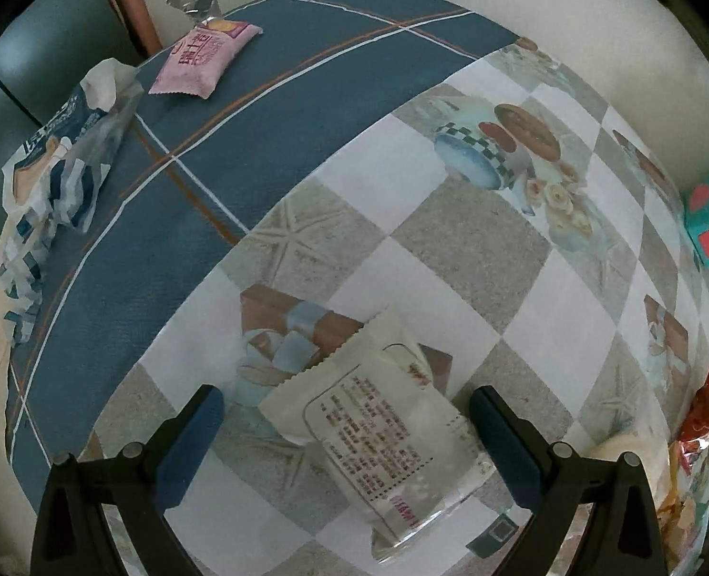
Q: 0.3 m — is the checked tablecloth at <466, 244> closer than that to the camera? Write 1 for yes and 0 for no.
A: 1
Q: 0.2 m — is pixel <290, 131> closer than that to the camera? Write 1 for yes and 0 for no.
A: 1
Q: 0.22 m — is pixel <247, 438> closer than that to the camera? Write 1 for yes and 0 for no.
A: 1
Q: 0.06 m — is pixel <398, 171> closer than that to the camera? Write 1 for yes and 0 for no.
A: 0
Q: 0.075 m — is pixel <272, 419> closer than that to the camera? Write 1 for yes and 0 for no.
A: 0
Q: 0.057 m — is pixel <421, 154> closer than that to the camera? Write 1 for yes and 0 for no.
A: 0
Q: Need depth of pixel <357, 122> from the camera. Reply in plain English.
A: It's 0.14 m away.
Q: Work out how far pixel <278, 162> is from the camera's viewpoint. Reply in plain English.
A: Somewhere near 0.13 m.
